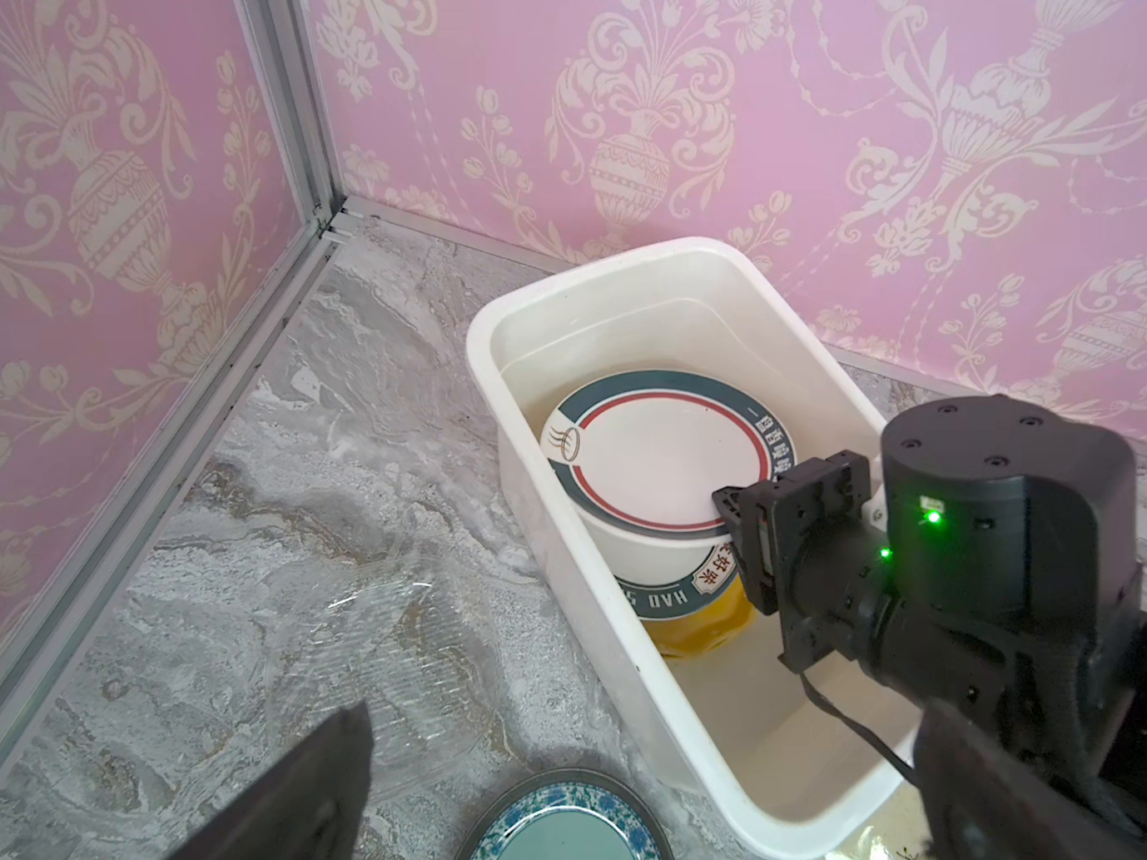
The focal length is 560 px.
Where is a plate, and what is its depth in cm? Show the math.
Location: (563, 855)
Edges: (463, 845), (667, 845)
Span in pixels = 667 - 463 = 204 px
Actual span ~ 13.2 cm
Distance = focal length * actual span / span in pixels = 560 * 13.2 / 204 = 36.2 cm
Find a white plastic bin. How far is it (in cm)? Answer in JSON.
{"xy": [674, 304], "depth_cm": 46.1}
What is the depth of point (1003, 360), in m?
0.674
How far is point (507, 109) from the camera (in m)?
0.532
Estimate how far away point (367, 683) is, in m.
0.392
